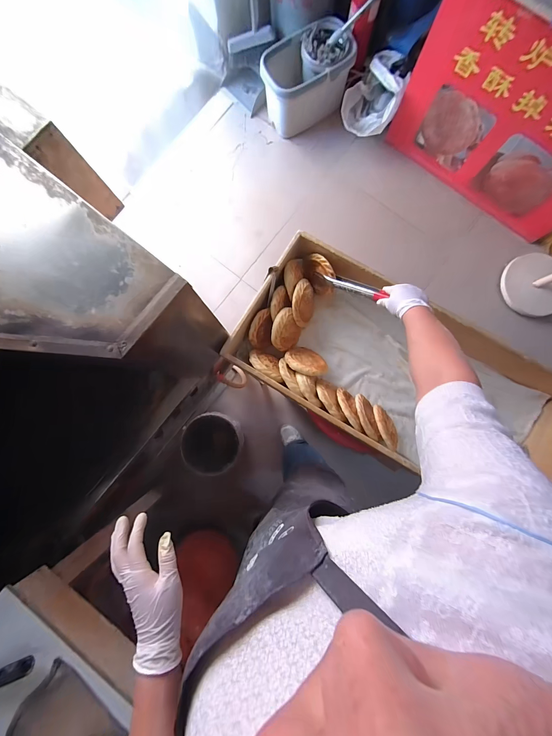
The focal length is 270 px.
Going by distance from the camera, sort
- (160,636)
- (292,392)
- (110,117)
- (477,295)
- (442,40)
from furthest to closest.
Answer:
(477,295) → (110,117) → (442,40) → (292,392) → (160,636)

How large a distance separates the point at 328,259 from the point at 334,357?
0.968ft

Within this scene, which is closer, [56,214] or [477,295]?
[56,214]

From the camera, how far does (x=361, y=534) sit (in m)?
0.25

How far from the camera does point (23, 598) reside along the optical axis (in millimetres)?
575

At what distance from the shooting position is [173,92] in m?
1.58

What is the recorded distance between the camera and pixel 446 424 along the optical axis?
28.7 cm

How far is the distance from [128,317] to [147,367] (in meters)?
0.39

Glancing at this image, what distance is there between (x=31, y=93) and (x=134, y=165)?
43.8cm

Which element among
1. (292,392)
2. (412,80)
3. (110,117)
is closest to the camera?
(292,392)

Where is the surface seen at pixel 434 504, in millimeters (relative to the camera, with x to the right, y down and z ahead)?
(133, 114, 222)

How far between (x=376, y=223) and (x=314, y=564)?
85.25 inches

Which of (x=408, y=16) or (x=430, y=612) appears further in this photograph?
(x=408, y=16)

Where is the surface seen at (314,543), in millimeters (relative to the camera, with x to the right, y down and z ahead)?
(40, 183, 276)

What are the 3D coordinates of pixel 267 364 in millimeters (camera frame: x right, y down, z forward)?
(-24, -10, 734)

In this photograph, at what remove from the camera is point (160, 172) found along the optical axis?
1.54 m

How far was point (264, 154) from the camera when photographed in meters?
1.57

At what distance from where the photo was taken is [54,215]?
1.304 ft

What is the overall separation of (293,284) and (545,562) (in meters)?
0.70

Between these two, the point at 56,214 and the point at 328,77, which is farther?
the point at 328,77

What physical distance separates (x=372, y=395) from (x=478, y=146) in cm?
140.0

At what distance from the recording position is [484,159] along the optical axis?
1.29 m

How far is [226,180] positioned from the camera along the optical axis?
5.295ft
